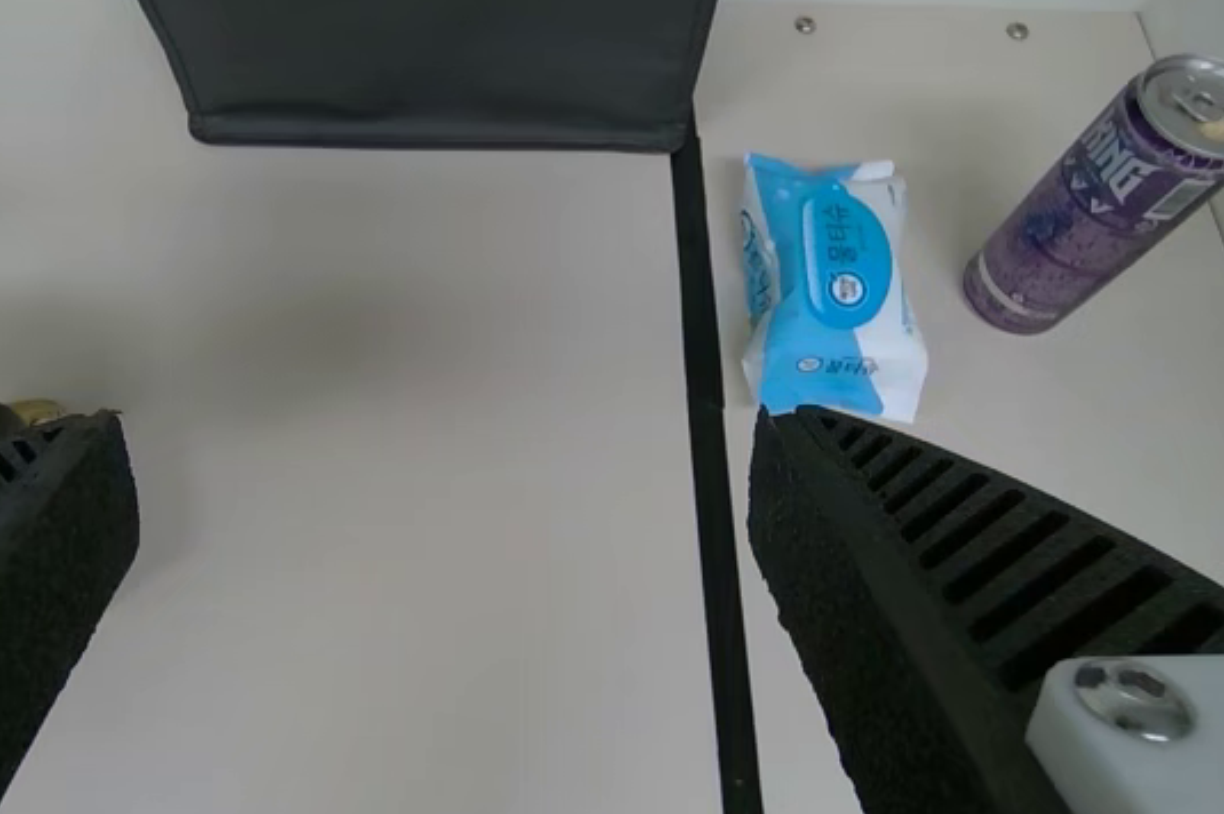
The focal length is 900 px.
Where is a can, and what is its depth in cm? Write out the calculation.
Position in the image: (1101, 206)
Opposite edges: (1069, 147), (1153, 247)
Size in the image = √((1153 - 1069)² + (247 - 147)²) = 131 px
Actual size ≈ 5.9 cm
Depth = focal length × actual size / size in the image = 900 × 5.9 / 131 = 40.5 cm
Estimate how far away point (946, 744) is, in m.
0.07
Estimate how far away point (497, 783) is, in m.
0.40
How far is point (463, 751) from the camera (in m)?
0.40
